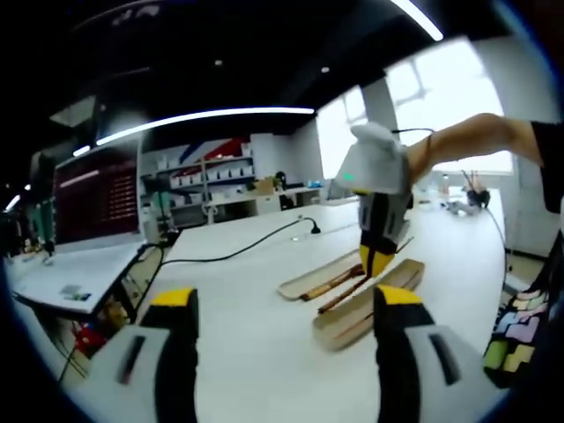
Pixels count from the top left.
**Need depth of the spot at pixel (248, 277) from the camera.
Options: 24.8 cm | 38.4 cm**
38.4 cm

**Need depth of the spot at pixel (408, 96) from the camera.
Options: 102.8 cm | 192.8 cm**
192.8 cm

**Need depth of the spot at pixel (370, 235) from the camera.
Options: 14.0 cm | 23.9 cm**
23.9 cm

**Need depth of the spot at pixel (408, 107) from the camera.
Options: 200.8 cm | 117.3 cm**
200.8 cm

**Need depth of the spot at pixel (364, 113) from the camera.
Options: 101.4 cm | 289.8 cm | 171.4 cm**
289.8 cm

